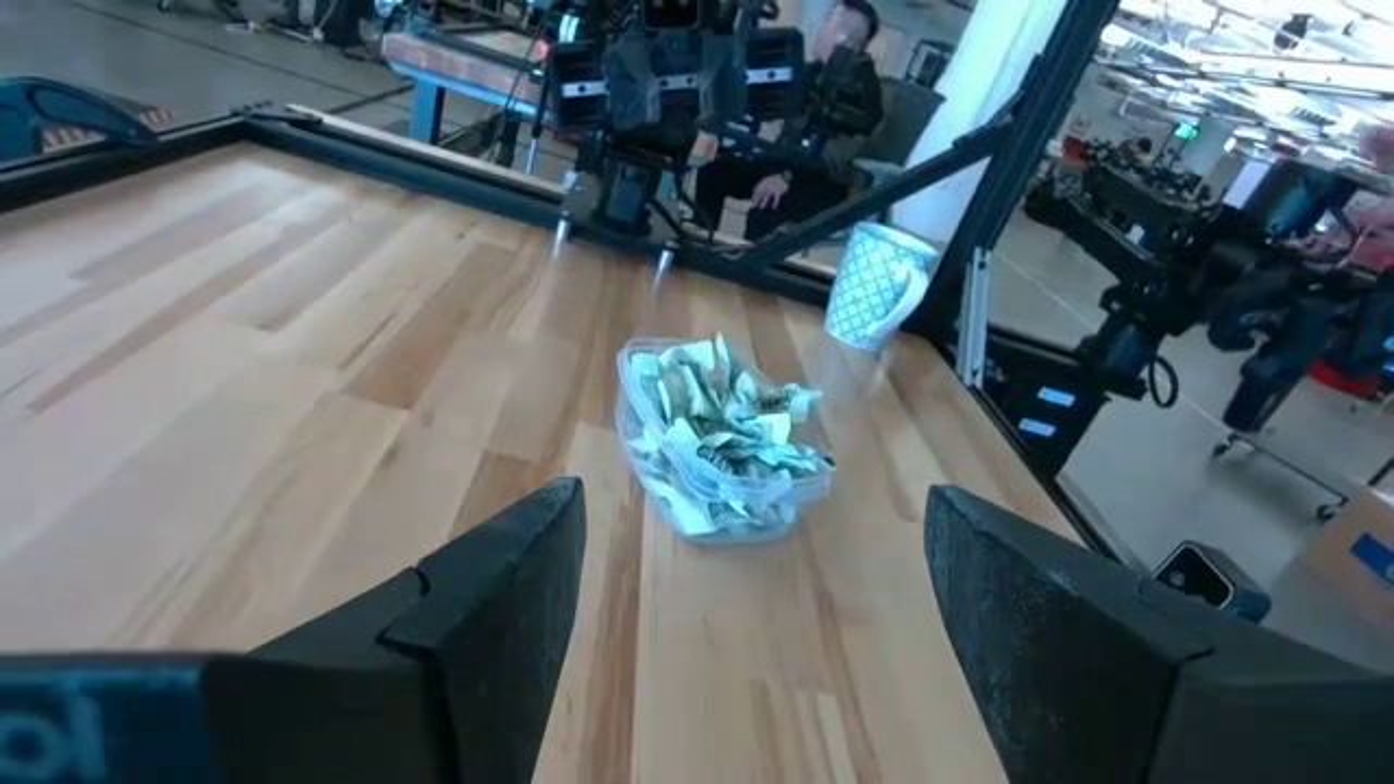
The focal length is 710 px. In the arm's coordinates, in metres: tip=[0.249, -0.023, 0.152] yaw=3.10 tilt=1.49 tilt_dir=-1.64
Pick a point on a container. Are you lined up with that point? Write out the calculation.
Container: at (724, 438)
Where the gripper would land if lowered straight down: below the picture
Gap right in the picture ≈ 0.032 m
Gap up in the picture ≈ 0.229 m
Picture right, in the arm's axes = (cos(yaw), sin(yaw)) = (cos(3.10), sin(3.10)) = (-0.999, 0.042)
Picture up, in the arm's axes = (-sin(yaw), cos(yaw)) = (-0.042, -0.999)
Move = gap right × picture right + gap up × picture up = 0.032 × (-0.999, 0.042) + 0.229 × (-0.042, -0.999) = (-0.042, -0.227) m
Target = tip + move = (0.249, -0.023) + (-0.042, -0.227) = (0.207, -0.250) m
Length of the move = √((-0.042)² + (-0.227)²) = 0.231 m
Lined up (within 0.02 m)? 0.231 ≥ 0.02, so no
